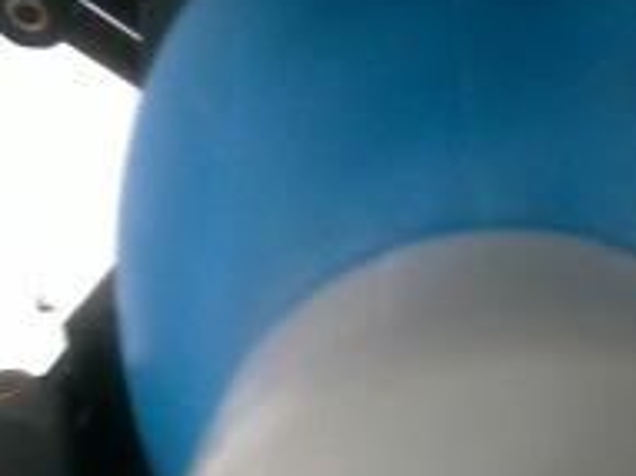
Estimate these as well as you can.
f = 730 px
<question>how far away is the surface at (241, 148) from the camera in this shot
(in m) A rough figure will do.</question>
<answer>0.07 m</answer>
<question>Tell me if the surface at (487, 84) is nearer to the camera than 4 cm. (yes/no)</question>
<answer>no</answer>
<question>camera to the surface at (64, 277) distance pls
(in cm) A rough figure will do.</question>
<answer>29 cm</answer>
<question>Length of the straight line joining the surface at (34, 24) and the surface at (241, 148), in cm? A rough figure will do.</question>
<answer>4 cm</answer>
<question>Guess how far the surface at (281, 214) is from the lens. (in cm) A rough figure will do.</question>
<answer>7 cm</answer>
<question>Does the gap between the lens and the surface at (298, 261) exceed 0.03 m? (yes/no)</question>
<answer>yes</answer>
